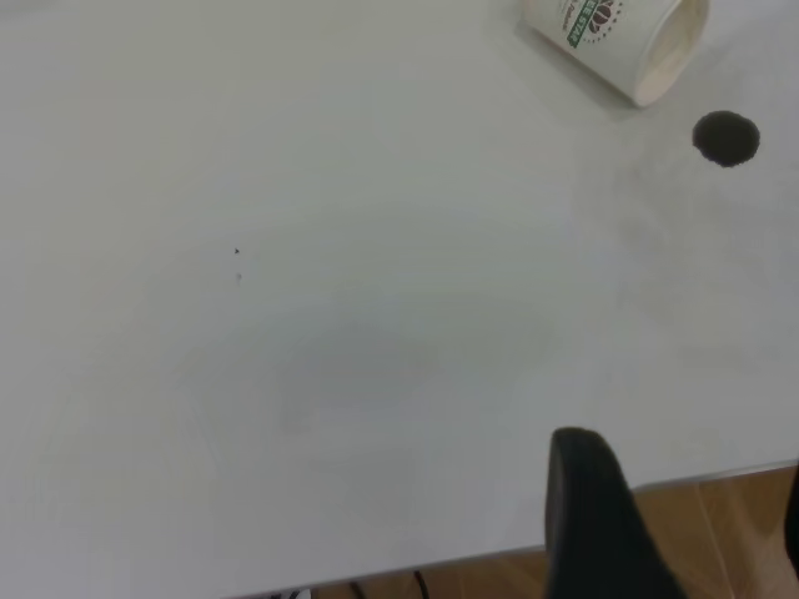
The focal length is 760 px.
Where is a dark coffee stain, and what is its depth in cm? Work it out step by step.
Location: (725, 136)
Edge pixels: (696, 123), (754, 152)
Apparent size = √((754 - 696)² + (152 - 123)²) = 65 px
Physical size ≈ 4.8 cm
Distance from the camera = focal length × physical size / apparent size = 760 × 4.8 / 65 = 56.1 cm
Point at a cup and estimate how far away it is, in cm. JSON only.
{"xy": [637, 44], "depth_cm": 54.3}
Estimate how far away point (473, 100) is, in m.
0.611
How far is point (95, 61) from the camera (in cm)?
63.9
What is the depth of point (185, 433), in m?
0.501
